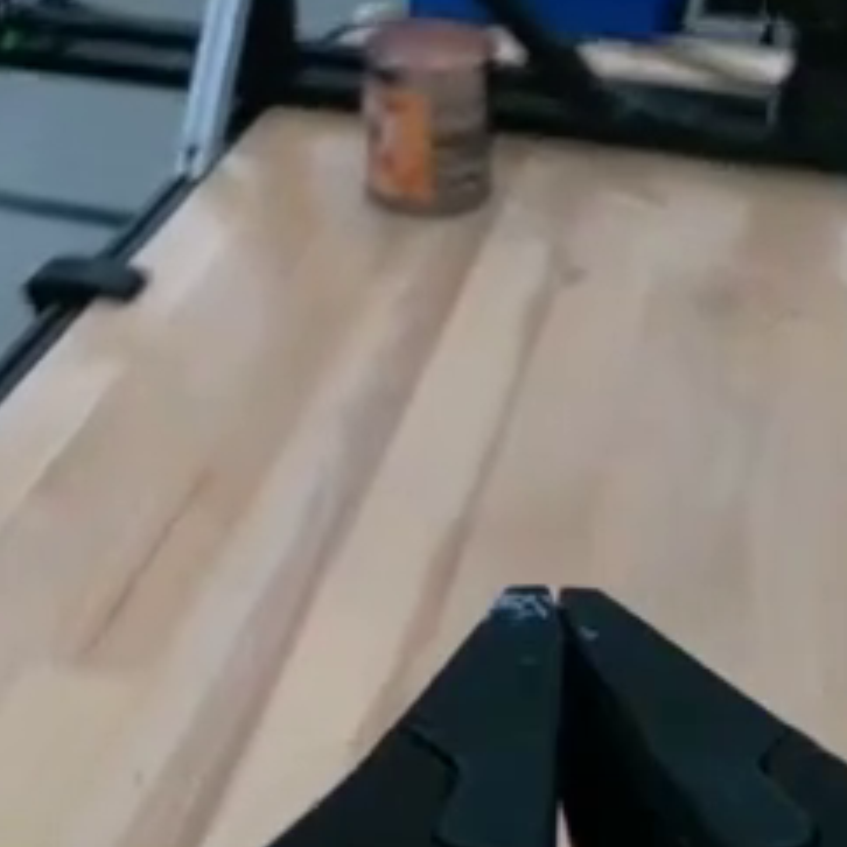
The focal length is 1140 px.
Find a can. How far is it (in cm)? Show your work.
Location: (425, 110)
Opposite edges: (428, 22), (428, 215)
Span in the image = 215 - 22 = 193 px
Actual span ≈ 10.8 cm
Distance = focal length × actual span / span in the image = 1140 × 10.8 / 193 = 63.8 cm
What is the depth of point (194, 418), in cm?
52.5
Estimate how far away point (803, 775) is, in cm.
6.8
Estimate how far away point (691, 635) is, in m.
0.428
